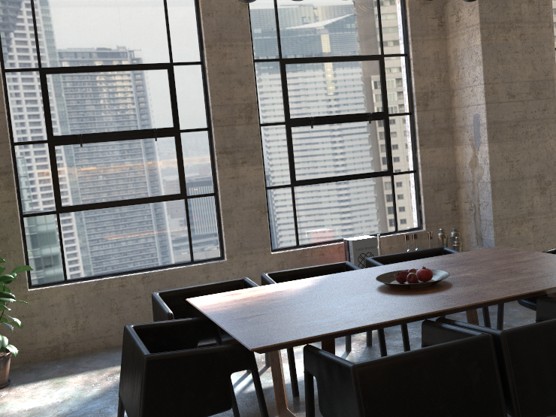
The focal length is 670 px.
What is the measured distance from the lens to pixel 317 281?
14.2 feet

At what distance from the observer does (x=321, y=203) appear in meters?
6.82

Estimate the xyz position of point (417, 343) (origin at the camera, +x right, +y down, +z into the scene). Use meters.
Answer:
(1.11, 1.07, 5.27)

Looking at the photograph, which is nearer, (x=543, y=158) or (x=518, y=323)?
(x=518, y=323)

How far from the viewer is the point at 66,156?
593 centimetres

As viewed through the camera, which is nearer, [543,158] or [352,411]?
[352,411]

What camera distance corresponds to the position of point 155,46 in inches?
242

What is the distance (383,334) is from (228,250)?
225 cm

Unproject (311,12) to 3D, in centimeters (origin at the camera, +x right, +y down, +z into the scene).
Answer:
(34, -197, 668)

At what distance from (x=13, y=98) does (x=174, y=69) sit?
4.69ft

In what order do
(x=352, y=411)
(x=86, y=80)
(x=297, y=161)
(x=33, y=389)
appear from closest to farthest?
(x=352, y=411)
(x=33, y=389)
(x=86, y=80)
(x=297, y=161)

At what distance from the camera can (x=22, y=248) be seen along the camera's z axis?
578cm

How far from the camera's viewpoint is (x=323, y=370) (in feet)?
9.69

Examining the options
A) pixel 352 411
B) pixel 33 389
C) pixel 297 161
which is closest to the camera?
pixel 352 411

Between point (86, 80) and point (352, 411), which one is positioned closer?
point (352, 411)

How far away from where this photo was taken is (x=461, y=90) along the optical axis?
7.03 meters

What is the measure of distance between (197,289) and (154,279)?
5.34 ft

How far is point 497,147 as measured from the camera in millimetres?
6772

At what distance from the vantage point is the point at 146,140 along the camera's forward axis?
20.2 feet

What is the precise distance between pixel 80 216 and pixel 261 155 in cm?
179

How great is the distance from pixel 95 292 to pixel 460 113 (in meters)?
4.15

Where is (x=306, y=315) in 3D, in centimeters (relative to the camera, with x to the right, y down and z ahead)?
(15, 56, 346)

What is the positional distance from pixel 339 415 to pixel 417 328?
2996 mm
